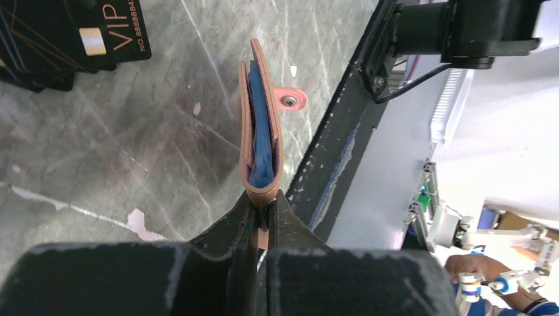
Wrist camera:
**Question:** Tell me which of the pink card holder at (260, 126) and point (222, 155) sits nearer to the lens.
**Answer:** The pink card holder at (260, 126) sits closer.

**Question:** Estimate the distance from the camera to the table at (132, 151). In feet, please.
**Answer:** I'd say 0.5 ft.

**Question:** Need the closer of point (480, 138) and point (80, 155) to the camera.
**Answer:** It's point (80, 155).

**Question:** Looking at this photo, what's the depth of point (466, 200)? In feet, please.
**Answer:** I'd say 6.9 ft.

